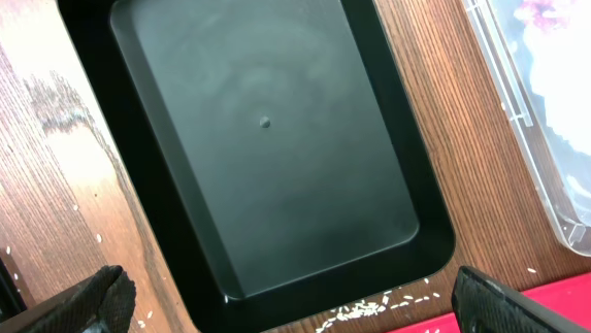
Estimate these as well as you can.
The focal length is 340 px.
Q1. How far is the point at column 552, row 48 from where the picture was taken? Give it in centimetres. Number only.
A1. 22.1

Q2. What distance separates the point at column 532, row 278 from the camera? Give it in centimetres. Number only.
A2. 26.0

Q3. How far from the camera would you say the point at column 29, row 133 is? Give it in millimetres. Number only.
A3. 262

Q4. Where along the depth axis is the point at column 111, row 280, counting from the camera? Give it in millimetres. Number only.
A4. 86

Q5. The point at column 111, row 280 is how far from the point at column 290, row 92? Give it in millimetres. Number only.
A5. 190

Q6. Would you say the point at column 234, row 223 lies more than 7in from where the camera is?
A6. Yep

